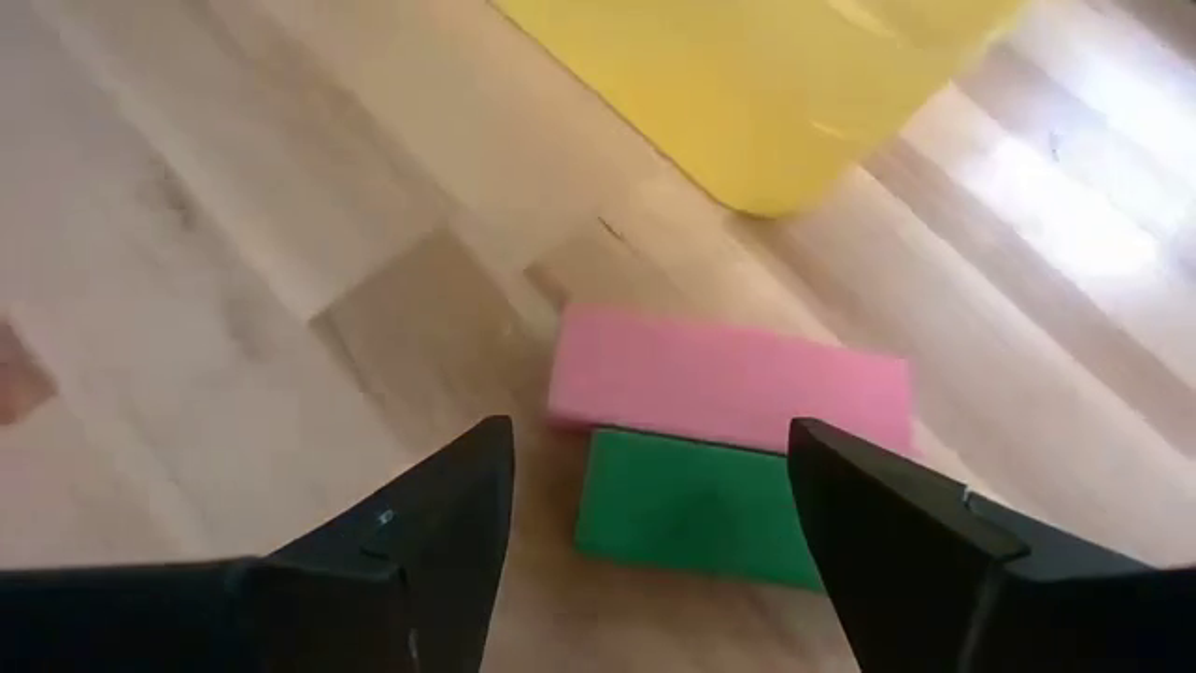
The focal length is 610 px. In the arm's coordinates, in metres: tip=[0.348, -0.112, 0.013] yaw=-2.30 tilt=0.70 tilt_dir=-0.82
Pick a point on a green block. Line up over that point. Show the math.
Green block: pixel (686, 501)
Going straight down, the gripper lands at: (662, 445)
Offset right in the image ≈ 0.005 m
Offset up in the image ≈ -0.010 m
Image right, in the arm's axes = (cos(yaw), sin(yaw)) = (cos(-2.30), sin(-2.30)) = (-0.666, -0.746)
Image up, in the arm's axes = (-sin(yaw), cos(yaw)) = (0.746, -0.666)
Move = offset right × image right + offset up × image up = 0.005 × (-0.666, -0.746) + (-0.010) × (0.746, -0.666) = (-0.011, 0.003) m
Goal = tip + move = (0.348, -0.112) + (-0.011, 0.003) = (0.337, -0.109) m
Distance to move = √((-0.011)² + 0.003²) = 0.011 m
Lined up before moving (within 0.02 m)? 0.011 < 0.02, so yes
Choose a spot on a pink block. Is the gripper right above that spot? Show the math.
Pink block: pixel (686, 380)
Going straight down, the gripper lands at: (662, 445)
Offset right in the image ≈ 0.006 m
Offset up in the image ≈ 0.013 m
Image right, in the arm's axes = (cos(yaw), sin(yaw)) = (cos(-2.30), sin(-2.30)) = (-0.666, -0.746)
Image up, in the arm's axes = (-sin(yaw), cos(yaw)) = (0.746, -0.666)
Move = offset right × image right + offset up × image up = 0.006 × (-0.666, -0.746) + 0.013 × (0.746, -0.666) = (0.006, -0.013) m
Goal = tip + move = (0.348, -0.112) + (0.006, -0.013) = (0.354, -0.125) m
Distance to move = √(0.006² + (-0.013)²) = 0.014 m
Lined up (within 0.02 m)? 0.014 < 0.02, so yes
